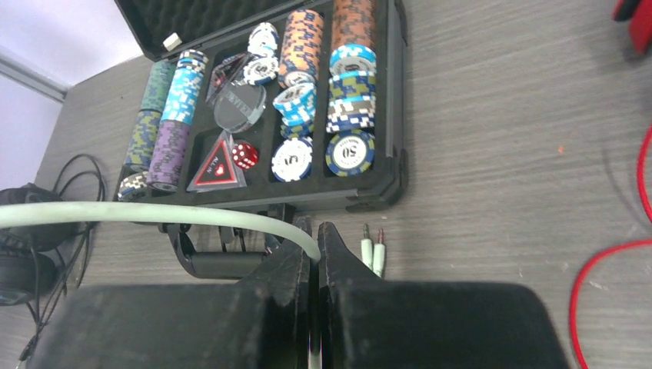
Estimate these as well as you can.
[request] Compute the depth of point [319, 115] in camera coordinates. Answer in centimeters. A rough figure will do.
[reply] 28 cm.
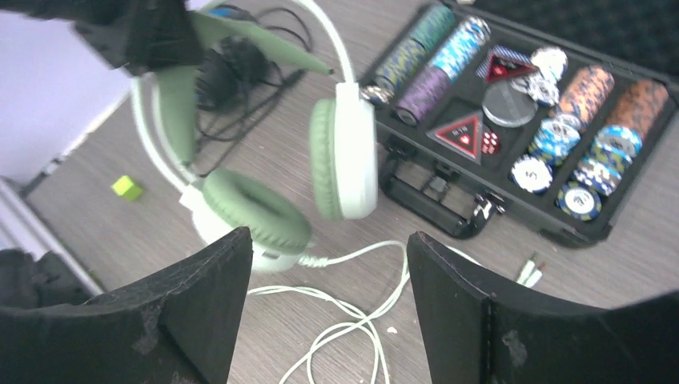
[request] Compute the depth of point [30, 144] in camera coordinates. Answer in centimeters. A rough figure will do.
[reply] 61 cm.
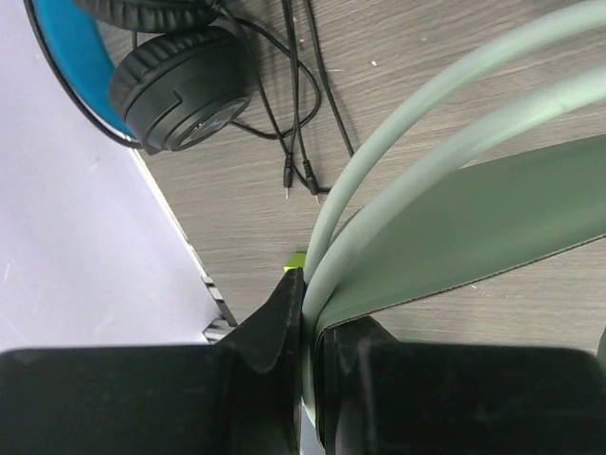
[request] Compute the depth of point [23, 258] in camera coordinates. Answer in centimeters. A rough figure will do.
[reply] 44 cm.
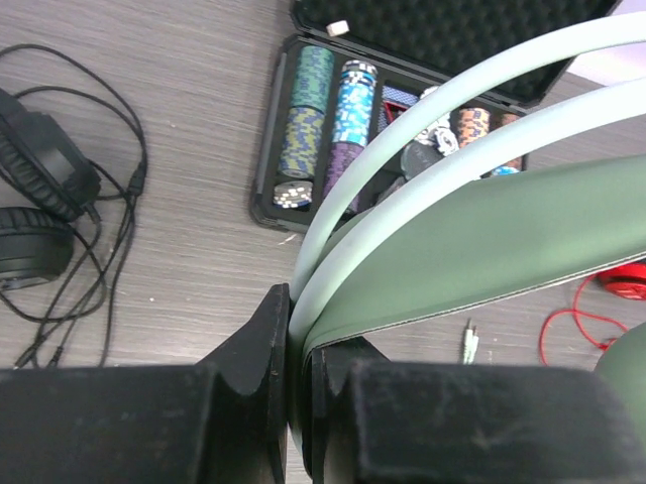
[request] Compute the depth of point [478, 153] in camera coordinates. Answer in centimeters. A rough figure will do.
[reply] 8 cm.
